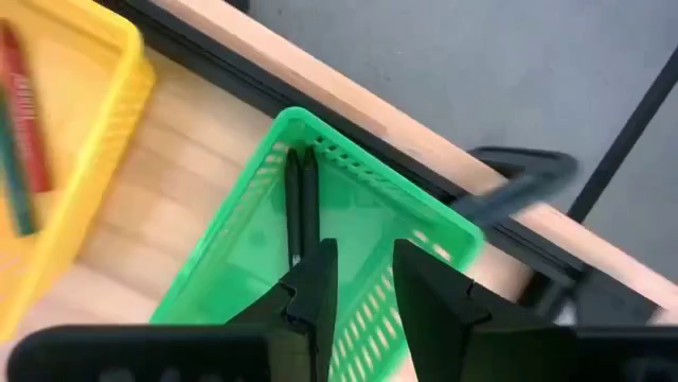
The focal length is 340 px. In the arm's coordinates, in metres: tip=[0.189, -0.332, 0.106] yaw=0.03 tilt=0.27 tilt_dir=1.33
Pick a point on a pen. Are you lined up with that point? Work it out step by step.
Pen: pixel (295, 207)
Going straight down, the gripper lands at: (340, 205)
Gap right in the picture ≈ -0.027 m
Gap up in the picture ≈ 0.001 m
Picture right, in the arm's axes = (cos(yaw), sin(yaw)) = (cos(0.03), sin(0.03)) = (1.000, 0.030)
Picture up, in the arm's axes = (-sin(yaw), cos(yaw)) = (-0.030, 1.000)
Move = gap right × picture right + gap up × picture up = -0.027 × (1.000, 0.030) + 0.001 × (-0.030, 1.000) = (-0.027, 0.000) m
New position = tip + move = (0.189, -0.332) + (-0.027, 0.000) = (0.162, -0.332) m
Distance to move = √((-0.027)² + 0.000²) = 0.027 m
Lined up (within 0.02 m)? 0.027 ≥ 0.02, so no
